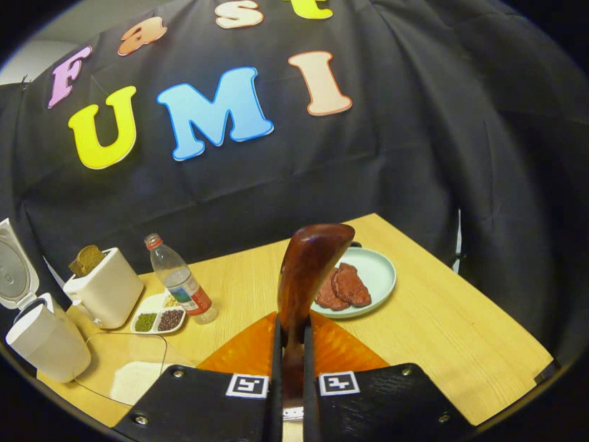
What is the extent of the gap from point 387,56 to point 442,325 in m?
0.983

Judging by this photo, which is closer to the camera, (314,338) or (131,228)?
(314,338)

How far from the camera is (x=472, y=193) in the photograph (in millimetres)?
533

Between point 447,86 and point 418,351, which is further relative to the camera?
point 447,86

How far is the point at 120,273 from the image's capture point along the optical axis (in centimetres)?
48.3

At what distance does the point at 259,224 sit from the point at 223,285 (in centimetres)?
35.1

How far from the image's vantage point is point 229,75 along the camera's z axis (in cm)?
64.7

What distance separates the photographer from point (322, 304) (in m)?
0.390

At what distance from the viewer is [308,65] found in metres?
0.666

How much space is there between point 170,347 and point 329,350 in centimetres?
43.0

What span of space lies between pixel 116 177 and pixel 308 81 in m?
0.839

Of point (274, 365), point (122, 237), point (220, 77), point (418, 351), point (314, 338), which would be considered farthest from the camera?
point (122, 237)

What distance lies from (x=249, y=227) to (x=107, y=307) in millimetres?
590

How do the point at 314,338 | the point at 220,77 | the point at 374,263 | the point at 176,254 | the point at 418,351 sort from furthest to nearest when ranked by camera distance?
1. the point at 220,77
2. the point at 374,263
3. the point at 176,254
4. the point at 418,351
5. the point at 314,338

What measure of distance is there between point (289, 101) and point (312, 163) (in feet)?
0.892

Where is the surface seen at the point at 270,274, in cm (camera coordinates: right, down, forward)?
(-5.9, 15.0, 55.3)

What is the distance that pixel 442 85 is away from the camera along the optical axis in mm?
487

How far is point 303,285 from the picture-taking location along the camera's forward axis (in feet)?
0.326

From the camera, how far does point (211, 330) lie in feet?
1.295

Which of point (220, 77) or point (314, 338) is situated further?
point (220, 77)

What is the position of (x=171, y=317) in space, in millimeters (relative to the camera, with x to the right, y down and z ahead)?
(-277, 252, 424)

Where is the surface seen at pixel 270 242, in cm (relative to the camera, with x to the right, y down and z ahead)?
(-9.2, 9.3, 87.6)

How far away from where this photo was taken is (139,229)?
2.496ft
